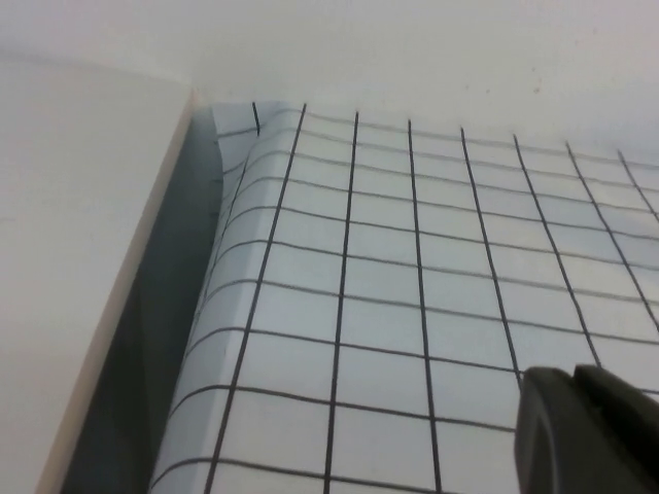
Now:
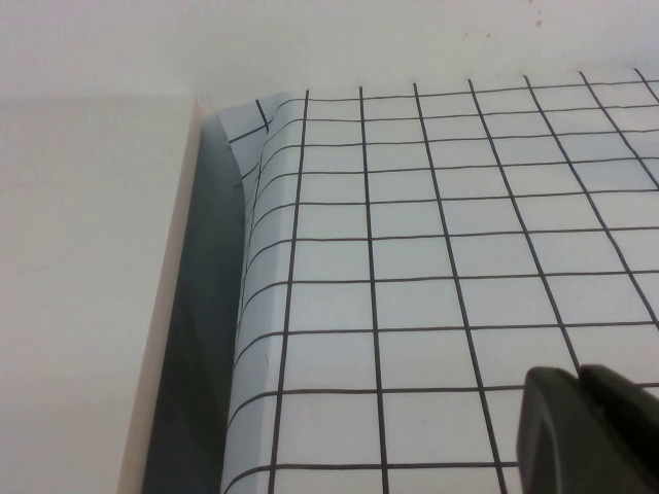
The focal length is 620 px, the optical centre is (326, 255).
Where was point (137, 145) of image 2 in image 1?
[126, 119]
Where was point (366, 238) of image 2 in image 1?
[341, 254]
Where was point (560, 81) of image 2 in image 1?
[546, 146]
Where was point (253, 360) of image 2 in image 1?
[210, 351]
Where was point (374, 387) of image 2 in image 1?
[328, 398]
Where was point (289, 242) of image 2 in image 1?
[265, 243]
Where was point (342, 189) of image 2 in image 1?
[325, 203]
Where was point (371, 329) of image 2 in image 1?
[333, 342]
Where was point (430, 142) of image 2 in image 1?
[416, 176]
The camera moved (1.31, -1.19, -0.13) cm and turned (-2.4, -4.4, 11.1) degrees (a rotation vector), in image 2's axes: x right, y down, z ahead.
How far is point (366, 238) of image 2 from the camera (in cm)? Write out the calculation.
Same point in image 1: (341, 254)
Lens distortion: small
With the camera's turn undone = (341, 254) rotated by (2.4, 4.4, -11.1) degrees = (386, 221)
Disparity in x = 386 - 366 = 20 px
Pixels from centre = 386 - 326 = 60 px
Depth = (focal length × move right - pixels from centre × move ahead) / disparity = (620 × 1.31 - 60 × (-0.13)) / 20 = (812.2 - (-7.8)) / 20 = 820 / 20 = 41.0 cm
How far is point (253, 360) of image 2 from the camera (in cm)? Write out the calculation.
Same point in image 1: (210, 351)
Lens distortion: small
With the camera's turn undone = (210, 351) rotated by (2.4, 4.4, -11.1) degrees = (277, 339)
Disparity in x = 277 - 253 = 24 px
Pixels from centre = 277 - 326 = -49 px
Depth = (focal length × move right - pixels from centre × move ahead) / disparity = (620 × 1.31 - (-49) × (-0.13)) / 24 = (812.2 - 6.37) / 24 = 805.83 / 24 = 33.6 cm
